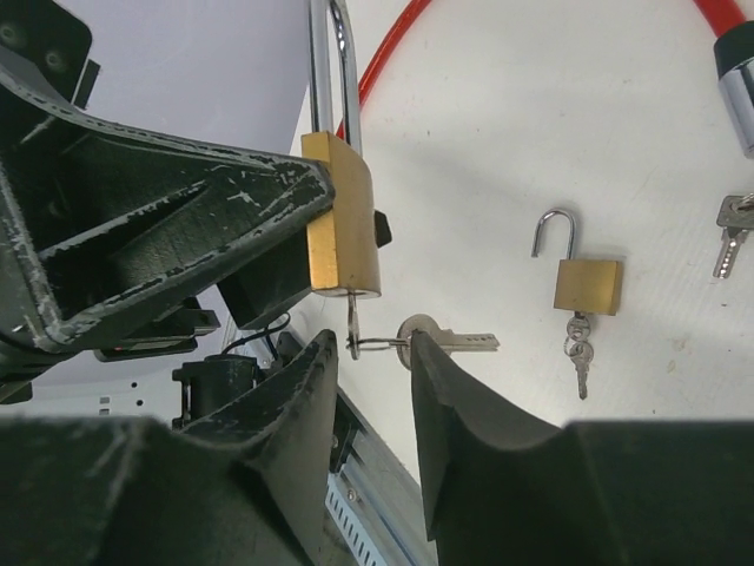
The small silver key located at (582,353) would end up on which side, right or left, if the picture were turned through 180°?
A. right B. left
B.
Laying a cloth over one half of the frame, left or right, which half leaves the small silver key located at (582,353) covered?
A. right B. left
A.
